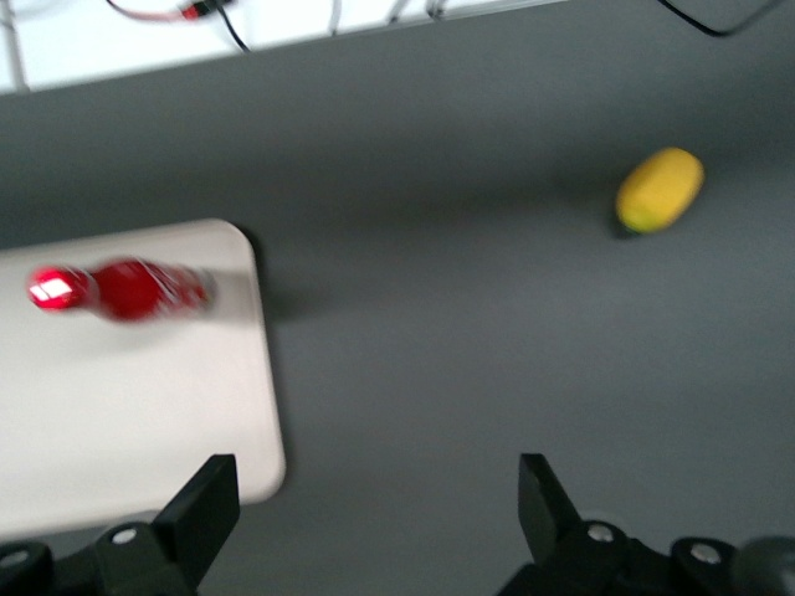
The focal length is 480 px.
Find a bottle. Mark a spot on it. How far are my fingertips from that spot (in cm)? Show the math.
Where the fingertips would meet: at (373, 462), depth ~ 15.5 cm
Bottle: at (126, 288), depth ~ 32.9 cm
Forward = object depth - fingertip depth = 32.9 - 15.5 = 17.4 cm
Right of the fingertips ~ -18.2 cm
Down from the fingertips ~ -6.0 cm
Distance = sqrt(forward**2 + right**2 + down**2) = sqrt(17.4**2 + (-18.2)**2 + (-6.0)**2) = 25.9 cm
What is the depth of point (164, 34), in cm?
47.3
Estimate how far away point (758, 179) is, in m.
0.468
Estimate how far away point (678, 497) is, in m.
0.462
